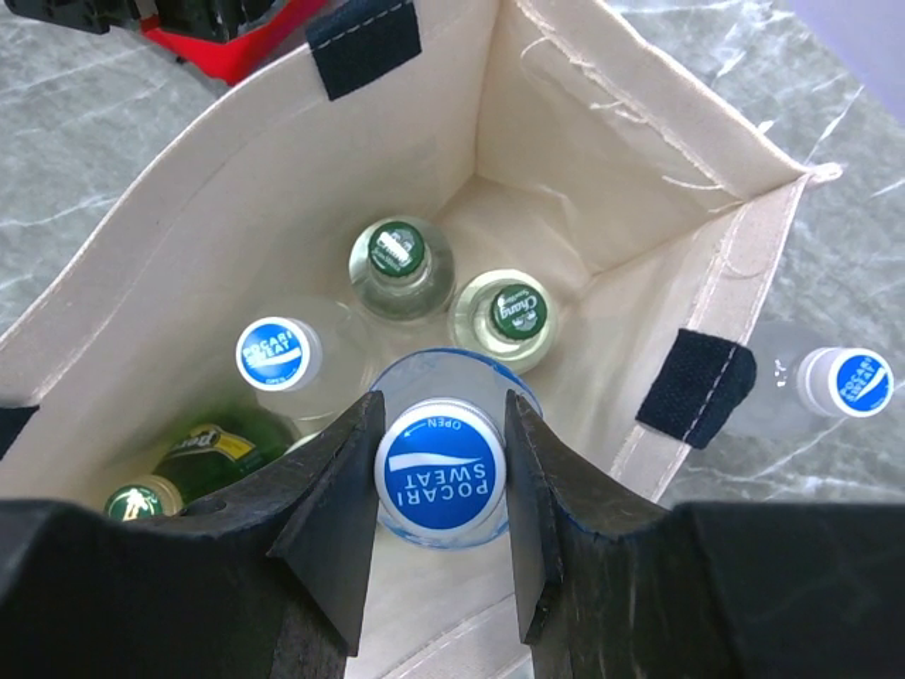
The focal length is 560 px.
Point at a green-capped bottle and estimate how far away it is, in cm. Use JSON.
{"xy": [504, 318], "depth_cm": 26.9}
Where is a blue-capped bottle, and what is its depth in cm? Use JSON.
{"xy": [441, 460], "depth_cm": 12.1}
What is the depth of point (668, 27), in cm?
45.8
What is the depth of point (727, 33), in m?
0.460
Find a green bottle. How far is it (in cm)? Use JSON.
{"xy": [231, 446], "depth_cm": 30.6}
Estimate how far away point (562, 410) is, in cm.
29.1
